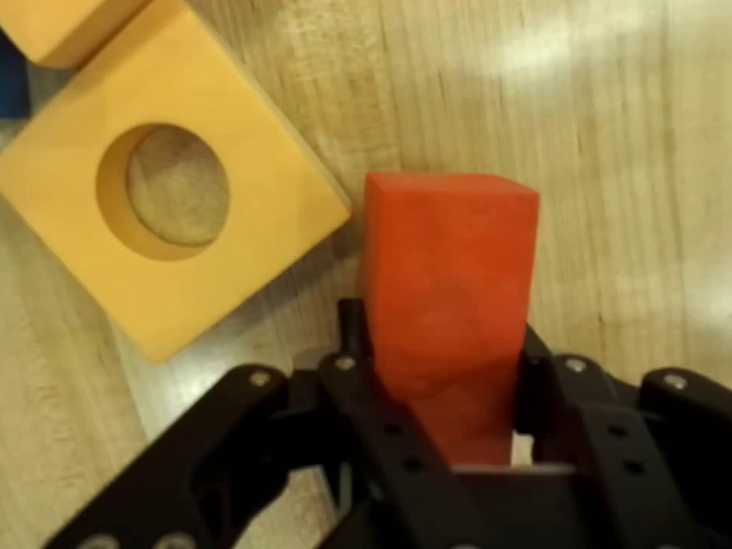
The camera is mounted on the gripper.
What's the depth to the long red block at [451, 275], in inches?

Approximately 5 in.

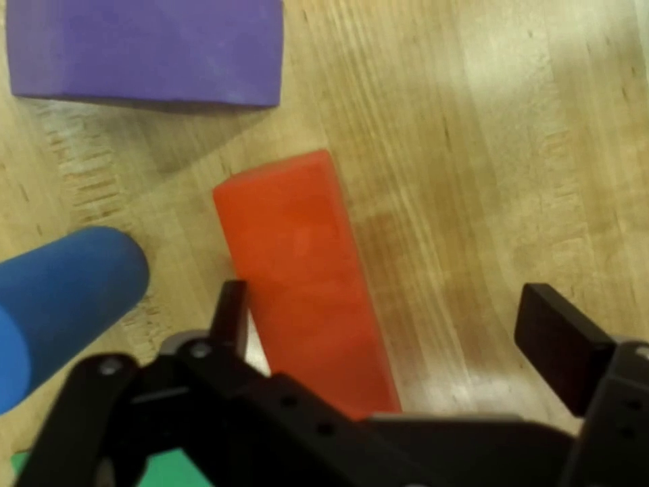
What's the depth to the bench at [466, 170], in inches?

Approximately 7 in.

